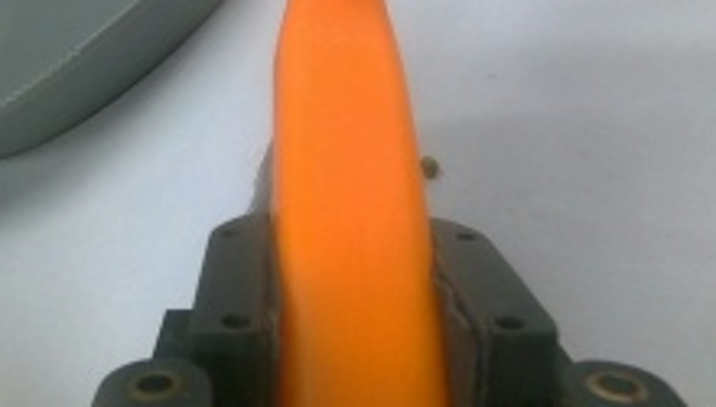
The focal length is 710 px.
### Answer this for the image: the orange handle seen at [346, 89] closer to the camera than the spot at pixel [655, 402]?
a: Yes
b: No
b

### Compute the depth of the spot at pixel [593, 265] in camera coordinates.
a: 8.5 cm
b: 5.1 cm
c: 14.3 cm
c

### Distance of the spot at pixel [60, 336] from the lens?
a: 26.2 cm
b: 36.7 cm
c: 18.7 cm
c

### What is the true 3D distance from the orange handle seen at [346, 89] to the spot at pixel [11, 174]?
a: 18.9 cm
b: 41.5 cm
a

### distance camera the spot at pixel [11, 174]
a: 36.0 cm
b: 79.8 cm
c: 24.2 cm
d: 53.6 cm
c

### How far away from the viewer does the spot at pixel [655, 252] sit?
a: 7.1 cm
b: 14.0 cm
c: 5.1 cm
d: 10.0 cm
b

